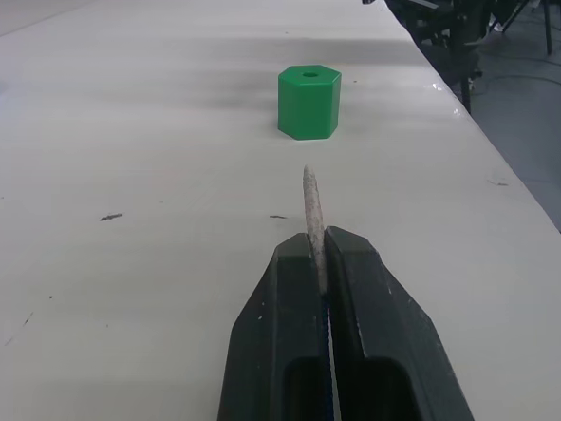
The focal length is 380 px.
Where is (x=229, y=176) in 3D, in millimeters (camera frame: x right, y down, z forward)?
(-22, -15, 163)

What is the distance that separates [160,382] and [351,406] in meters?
0.051

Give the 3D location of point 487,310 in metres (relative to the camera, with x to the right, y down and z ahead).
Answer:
(0.060, 0.029, 0.107)

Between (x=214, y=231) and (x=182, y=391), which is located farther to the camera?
(x=214, y=231)

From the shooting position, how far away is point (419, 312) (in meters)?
0.068

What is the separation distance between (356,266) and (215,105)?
0.175 meters

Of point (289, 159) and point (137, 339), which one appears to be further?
point (289, 159)

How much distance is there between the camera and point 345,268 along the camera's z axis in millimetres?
74

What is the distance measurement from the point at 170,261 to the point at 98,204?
4.7cm

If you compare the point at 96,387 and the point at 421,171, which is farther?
the point at 421,171

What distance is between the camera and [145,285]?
11.5 centimetres

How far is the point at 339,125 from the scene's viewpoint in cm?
20.2

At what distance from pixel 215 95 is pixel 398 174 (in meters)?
0.129

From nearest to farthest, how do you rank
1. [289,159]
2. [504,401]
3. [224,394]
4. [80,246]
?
[224,394] → [504,401] → [80,246] → [289,159]

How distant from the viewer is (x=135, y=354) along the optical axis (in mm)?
98

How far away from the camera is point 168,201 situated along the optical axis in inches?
5.82

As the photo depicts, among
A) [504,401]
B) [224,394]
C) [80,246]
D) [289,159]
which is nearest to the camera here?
[224,394]

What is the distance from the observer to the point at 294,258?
0.078 m

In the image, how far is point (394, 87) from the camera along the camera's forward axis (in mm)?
245

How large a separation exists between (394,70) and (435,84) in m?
0.035

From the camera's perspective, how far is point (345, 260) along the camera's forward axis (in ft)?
0.249

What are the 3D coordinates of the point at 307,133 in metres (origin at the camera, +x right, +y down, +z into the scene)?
(0.013, -0.039, 0.189)

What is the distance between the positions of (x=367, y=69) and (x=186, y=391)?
252 millimetres
